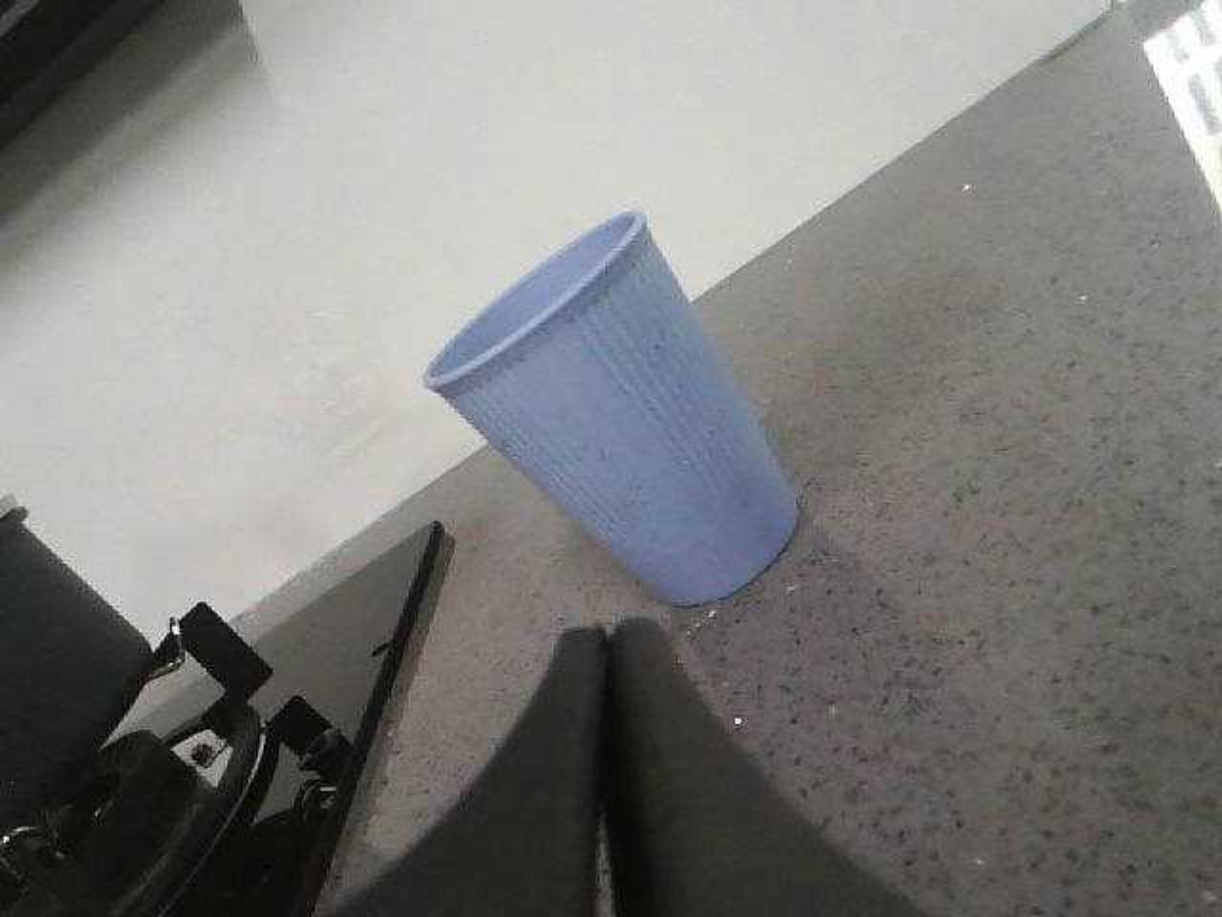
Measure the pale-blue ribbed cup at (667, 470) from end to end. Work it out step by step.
Actual size ~ 12.8 cm
Edge pixels: (519, 281), (751, 578)
Size in pixels = sqrt((751 - 519)**2 + (578 - 281)**2) = 377 px
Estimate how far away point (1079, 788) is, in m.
0.171
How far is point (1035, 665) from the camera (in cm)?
19.9
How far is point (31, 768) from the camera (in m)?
0.324
